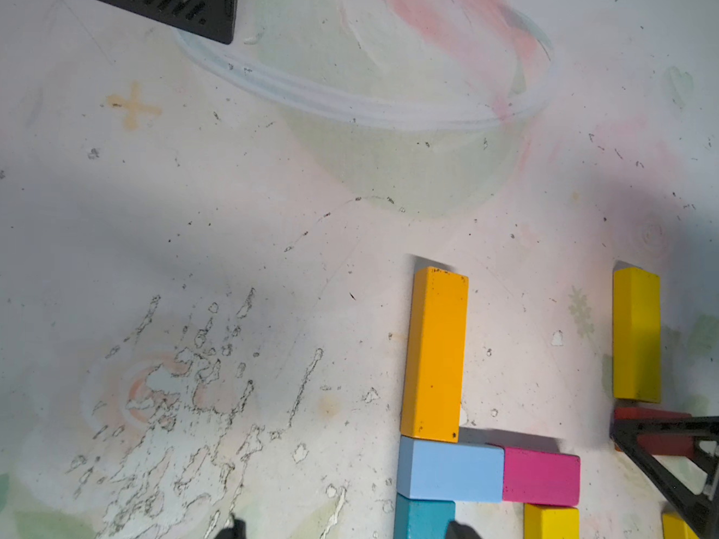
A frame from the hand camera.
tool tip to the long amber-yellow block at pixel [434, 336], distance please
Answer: 4.9 in
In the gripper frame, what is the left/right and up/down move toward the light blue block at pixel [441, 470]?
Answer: 2.0 in to the right and 2.8 in down
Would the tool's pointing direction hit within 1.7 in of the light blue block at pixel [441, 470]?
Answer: No
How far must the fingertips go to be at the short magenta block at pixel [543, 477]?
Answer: 6.9 in
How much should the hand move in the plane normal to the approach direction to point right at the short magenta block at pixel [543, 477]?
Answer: 4.6 in to the right and 3.6 in down
